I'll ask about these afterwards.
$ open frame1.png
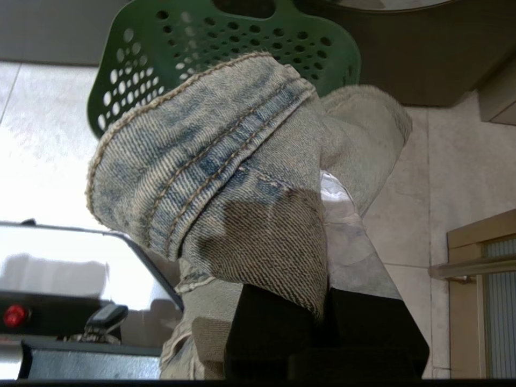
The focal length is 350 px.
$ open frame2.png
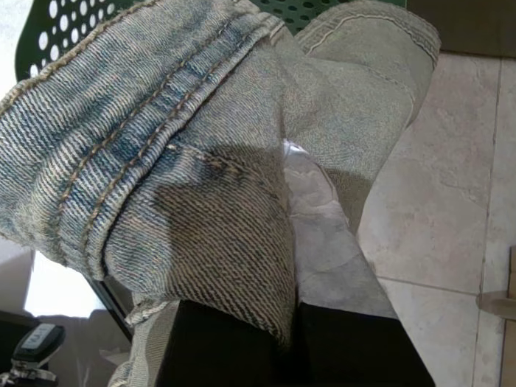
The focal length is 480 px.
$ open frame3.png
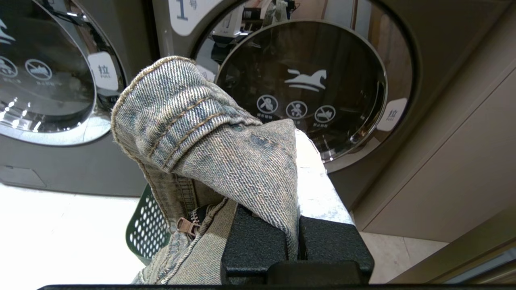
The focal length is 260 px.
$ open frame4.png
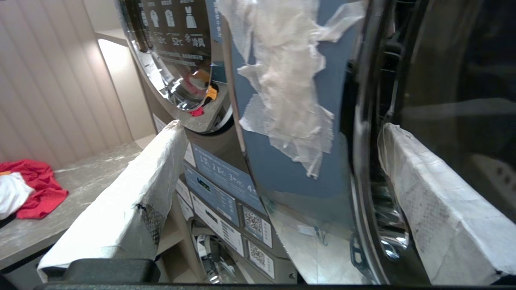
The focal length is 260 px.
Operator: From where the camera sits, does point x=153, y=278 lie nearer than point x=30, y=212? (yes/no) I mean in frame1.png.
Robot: yes
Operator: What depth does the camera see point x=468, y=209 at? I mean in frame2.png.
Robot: 79.7 cm
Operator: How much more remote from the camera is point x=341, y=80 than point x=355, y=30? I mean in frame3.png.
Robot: 9.5 cm
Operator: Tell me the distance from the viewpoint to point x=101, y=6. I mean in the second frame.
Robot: 60.7 cm
